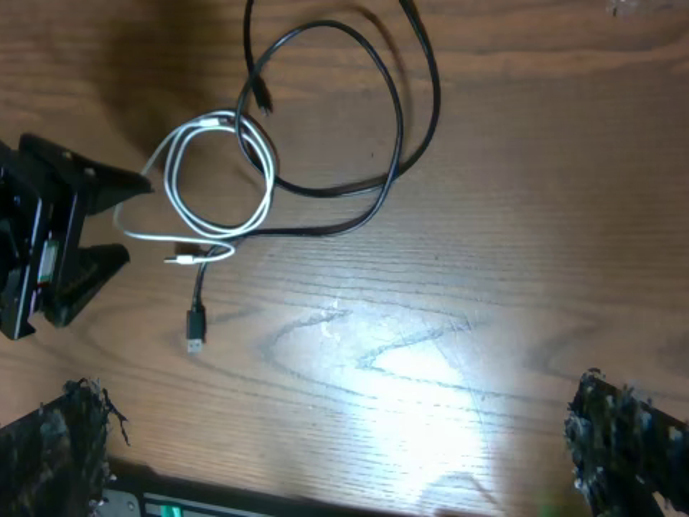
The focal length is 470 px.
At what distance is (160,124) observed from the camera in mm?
400

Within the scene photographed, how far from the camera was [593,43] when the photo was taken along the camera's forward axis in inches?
12.45

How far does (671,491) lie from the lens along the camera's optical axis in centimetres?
7.0

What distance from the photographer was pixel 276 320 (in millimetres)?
420

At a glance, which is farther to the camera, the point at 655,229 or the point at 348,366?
the point at 348,366

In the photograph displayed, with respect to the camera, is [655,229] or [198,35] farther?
[198,35]

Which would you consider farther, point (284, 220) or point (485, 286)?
point (284, 220)

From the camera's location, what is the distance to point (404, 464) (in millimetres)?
426

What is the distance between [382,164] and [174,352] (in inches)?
10.79

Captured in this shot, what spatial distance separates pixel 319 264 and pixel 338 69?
157mm

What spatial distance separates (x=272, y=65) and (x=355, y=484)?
38.3 centimetres

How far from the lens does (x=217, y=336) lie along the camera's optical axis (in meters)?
0.44

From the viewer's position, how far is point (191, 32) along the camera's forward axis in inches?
14.75

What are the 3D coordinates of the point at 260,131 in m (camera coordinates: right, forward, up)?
(-0.070, 0.381, 0.105)

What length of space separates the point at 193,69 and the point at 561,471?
455 mm

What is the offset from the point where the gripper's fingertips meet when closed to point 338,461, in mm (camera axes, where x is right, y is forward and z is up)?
(-2, 347, -158)

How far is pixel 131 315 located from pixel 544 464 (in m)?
0.40

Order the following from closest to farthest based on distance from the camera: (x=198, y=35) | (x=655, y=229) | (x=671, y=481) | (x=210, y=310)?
(x=671, y=481) → (x=655, y=229) → (x=198, y=35) → (x=210, y=310)

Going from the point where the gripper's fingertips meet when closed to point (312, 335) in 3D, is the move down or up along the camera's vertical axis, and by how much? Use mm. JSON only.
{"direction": "down", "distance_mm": 34}

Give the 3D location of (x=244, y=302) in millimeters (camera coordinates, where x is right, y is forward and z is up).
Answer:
(-91, 423, -40)

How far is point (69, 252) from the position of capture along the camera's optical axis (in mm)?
258

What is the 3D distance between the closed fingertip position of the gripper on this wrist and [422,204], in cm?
29.0

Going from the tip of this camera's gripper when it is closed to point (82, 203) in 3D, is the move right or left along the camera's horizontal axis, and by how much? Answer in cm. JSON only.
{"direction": "left", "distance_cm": 14.0}

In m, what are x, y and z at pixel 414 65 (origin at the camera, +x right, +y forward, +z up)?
(0.051, 0.344, 0.142)

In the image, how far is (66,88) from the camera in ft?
1.35

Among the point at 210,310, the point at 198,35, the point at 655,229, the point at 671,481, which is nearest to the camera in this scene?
the point at 671,481

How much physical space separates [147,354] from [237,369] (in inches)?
3.93
